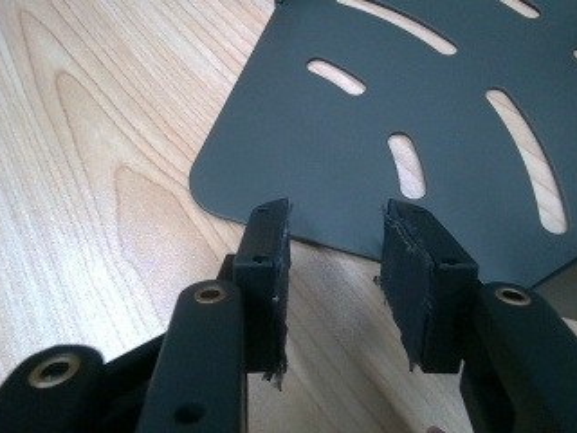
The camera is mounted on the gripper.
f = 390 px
1. Please report the distance between the lens and pixel (210, 264).
11.8 centimetres
2. Could you estimate how far pixel (410, 224) is from the camera?
8.0 centimetres
3. Please tell me the depth of pixel (255, 275) as seen from the camera.
7.1 centimetres
4. how far apart pixel (255, 275) and pixel (475, 168)
8.8 centimetres
5. From the camera's point of view, is pixel (17, 107) or pixel (462, 266) farther away?
pixel (17, 107)
6. Is pixel (258, 47) set back farther from the camera than pixel (475, 168)?
yes
